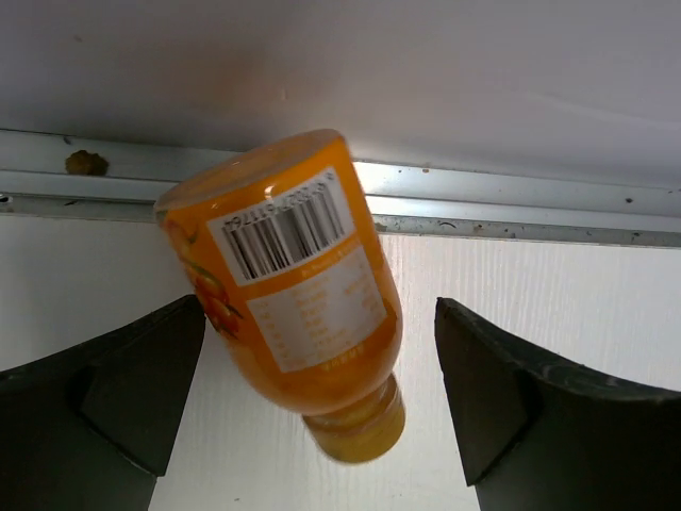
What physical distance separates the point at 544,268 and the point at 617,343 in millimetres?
62

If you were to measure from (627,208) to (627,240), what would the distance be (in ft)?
0.059

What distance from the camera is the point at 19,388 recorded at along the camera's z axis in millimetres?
68

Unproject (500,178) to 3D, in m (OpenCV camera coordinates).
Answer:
(0.085, -0.041, 0.211)

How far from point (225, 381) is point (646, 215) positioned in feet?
0.774

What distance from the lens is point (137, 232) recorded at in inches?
6.62

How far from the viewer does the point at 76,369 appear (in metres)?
0.081

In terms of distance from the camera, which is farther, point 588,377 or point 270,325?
point 270,325

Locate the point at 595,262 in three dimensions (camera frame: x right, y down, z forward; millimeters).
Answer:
(134, 1, 211)

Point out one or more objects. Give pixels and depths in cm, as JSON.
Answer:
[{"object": "orange bottle", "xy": [285, 285], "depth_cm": 10.0}]

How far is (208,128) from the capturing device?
0.540 ft

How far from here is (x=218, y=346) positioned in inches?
7.06

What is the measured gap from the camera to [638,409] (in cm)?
4.8

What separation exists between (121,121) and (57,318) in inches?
3.24

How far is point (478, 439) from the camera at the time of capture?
4.03 inches

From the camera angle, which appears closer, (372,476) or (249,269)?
(249,269)

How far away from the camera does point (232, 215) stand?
94 millimetres

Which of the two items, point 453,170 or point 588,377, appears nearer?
point 588,377
